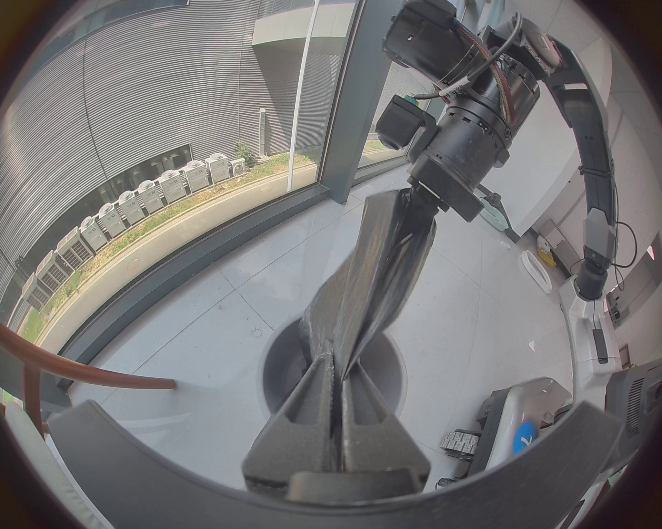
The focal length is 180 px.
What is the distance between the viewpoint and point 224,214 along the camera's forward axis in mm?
576

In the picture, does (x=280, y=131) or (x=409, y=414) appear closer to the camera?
(x=409, y=414)

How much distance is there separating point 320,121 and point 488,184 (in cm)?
287.3

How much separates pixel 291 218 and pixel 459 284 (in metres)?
0.856

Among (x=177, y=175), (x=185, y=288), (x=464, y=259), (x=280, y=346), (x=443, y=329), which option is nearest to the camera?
(x=280, y=346)

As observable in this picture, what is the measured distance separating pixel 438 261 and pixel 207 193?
101.1 cm

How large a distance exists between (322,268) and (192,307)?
0.445 metres

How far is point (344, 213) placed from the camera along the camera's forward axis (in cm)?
87.2

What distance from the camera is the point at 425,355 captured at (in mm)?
518

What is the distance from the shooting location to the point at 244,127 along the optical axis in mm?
431

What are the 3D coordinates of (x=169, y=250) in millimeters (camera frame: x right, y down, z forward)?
(-524, -47, 457)

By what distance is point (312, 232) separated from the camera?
742mm

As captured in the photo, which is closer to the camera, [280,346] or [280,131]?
[280,346]

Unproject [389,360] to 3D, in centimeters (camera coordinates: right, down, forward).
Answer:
(9.9, 16.3, 27.4)

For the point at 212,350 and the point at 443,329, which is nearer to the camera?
the point at 212,350

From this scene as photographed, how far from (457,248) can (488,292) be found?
313mm

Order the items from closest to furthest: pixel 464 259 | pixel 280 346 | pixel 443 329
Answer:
pixel 280 346, pixel 443 329, pixel 464 259

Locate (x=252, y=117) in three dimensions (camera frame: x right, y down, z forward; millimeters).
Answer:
(-239, -450, 424)

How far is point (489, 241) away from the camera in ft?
3.770

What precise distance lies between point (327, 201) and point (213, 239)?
580 millimetres

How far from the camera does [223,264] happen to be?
56.2cm

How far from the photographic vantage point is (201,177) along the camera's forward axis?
1.393 feet

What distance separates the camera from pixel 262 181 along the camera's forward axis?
62.5 centimetres
